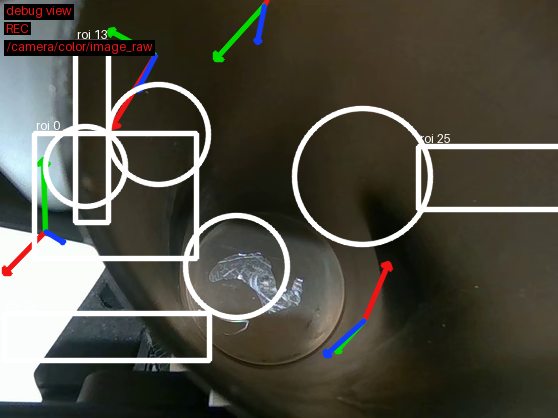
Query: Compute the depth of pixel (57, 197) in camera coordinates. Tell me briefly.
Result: Roughly 185 millimeters.
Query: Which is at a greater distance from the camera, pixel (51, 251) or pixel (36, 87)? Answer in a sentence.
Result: Pixel (51, 251) is farther.
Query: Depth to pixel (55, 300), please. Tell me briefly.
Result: 165 millimeters from the camera.
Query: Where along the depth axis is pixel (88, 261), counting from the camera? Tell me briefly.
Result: 178 millimeters.
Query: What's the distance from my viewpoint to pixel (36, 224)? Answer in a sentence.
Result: That's 188 millimeters.
